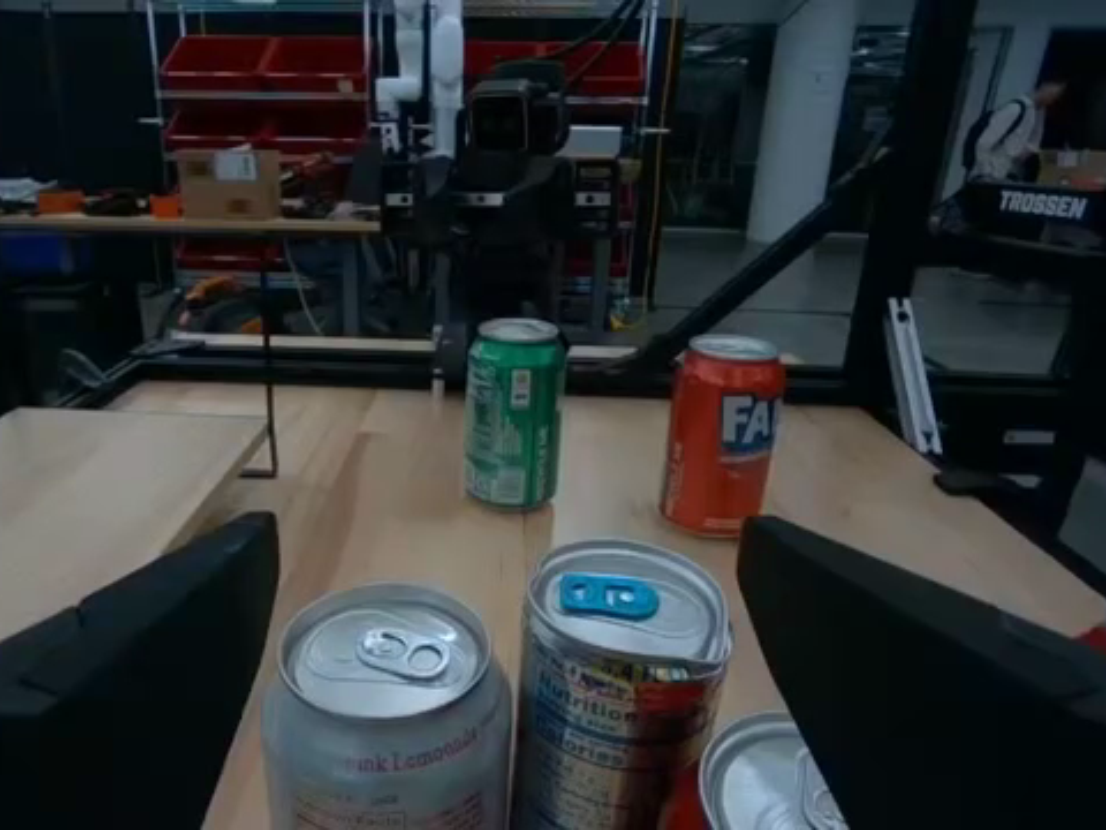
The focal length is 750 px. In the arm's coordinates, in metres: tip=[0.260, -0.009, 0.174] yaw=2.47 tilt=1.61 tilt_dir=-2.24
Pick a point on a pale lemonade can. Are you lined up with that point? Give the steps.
Pale lemonade can: at (390, 720)
Where the gripper would land if it went straight down: below the picture
Error right in the picture: about -0.023 m
Error up in the picture: about 0.045 m
Picture right, in the arm's axes = (cos(yaw), sin(yaw)) = (cos(2.47), sin(2.47)) = (-0.783, 0.622)
Picture up, in the arm's axes = (-sin(yaw), cos(yaw)) = (-0.622, -0.783)
Move = error right * picture right + error up * picture up = -0.023 * (-0.783, 0.622) + 0.045 * (-0.622, -0.783) = (-0.010, -0.050) m
New position = tip + move = (0.260, -0.009) + (-0.010, -0.050) = (0.250, -0.059) m
Length of the move = sqrt((-0.010)^2 + (-0.050)^2) = 0.051 m
Lined up (within 0.02 m)? 0.051 >= 0.02, so no
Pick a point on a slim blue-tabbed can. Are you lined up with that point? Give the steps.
Slim blue-tabbed can: at (623, 678)
Where the gripper would land if it went straight down: below the picture
Error right in the picture: about 0.031 m
Error up in the picture: about 0.051 m
Picture right, in the arm's axes = (cos(yaw), sin(yaw)) = (cos(2.47), sin(2.47)) = (-0.783, 0.622)
Picture up, in the arm's axes = (-sin(yaw), cos(yaw)) = (-0.622, -0.783)
Move = error right * picture right + error up * picture up = 0.031 * (-0.783, 0.622) + 0.051 * (-0.622, -0.783) = (-0.056, -0.021) m
New position = tip + move = (0.260, -0.009) + (-0.056, -0.021) = (0.204, -0.030) m
Length of the move = sqrt((-0.056)^2 + (-0.021)^2) = 0.060 m
Lined up (within 0.02 m)? 0.060 >= 0.02, so no
